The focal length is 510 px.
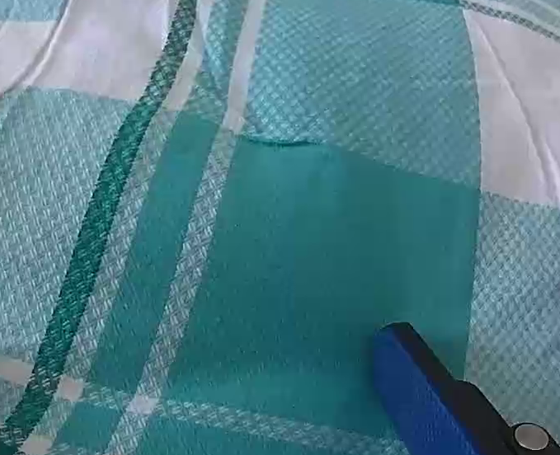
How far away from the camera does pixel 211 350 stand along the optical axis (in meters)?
0.093

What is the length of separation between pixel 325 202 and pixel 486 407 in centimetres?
5.8

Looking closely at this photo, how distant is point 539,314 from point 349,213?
54 mm

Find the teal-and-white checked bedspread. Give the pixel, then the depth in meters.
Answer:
(162, 130), 0.118 meters

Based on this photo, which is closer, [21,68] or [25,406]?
[25,406]

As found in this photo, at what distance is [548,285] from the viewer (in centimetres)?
11.5

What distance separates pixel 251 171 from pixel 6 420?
0.074 meters

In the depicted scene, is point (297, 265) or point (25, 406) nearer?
point (25, 406)

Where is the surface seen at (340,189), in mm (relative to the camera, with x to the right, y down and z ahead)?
(14, -8, 118)

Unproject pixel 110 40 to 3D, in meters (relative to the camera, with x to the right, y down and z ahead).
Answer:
(-0.048, -0.054, 0.135)

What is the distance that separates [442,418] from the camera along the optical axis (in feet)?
0.255

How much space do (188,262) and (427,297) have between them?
52mm

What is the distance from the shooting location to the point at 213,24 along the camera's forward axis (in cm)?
14.1

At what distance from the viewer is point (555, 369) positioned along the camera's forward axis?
0.340ft

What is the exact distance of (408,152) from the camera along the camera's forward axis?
12.8 cm

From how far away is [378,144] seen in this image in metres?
0.127

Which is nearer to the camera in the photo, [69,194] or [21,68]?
[69,194]

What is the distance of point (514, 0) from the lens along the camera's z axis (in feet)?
0.597
